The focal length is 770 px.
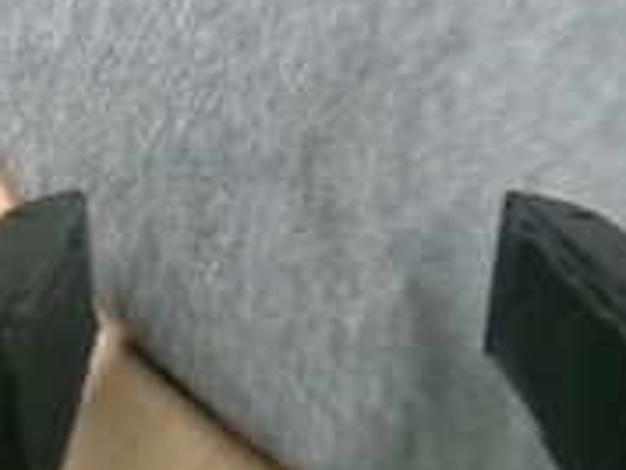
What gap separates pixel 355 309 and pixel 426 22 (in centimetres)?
5.5

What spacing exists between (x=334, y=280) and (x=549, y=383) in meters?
0.036

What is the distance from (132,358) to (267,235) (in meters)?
0.027

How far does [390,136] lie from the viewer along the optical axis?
0.126 metres

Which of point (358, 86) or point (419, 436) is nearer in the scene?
point (419, 436)

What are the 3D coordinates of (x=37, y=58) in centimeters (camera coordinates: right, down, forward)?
(-4.6, -3.0, 12.6)

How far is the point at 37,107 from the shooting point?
0.402 ft

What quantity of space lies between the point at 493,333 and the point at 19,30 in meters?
0.092

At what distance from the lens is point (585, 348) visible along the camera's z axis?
0.267 feet

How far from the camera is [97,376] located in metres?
0.108

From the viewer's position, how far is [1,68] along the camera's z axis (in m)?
0.126

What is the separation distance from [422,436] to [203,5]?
0.079m

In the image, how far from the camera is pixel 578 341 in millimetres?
83

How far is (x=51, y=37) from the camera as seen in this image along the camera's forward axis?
128mm

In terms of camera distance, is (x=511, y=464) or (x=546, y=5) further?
(x=546, y=5)

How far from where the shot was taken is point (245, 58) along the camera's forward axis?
12.8 centimetres

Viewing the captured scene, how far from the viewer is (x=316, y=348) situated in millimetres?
112

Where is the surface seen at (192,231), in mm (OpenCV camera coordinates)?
(-18, 0, 115)

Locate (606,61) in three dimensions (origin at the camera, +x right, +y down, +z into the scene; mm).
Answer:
(50, -29, 137)

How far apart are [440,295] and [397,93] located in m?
0.037

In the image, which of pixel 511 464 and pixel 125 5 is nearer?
pixel 511 464
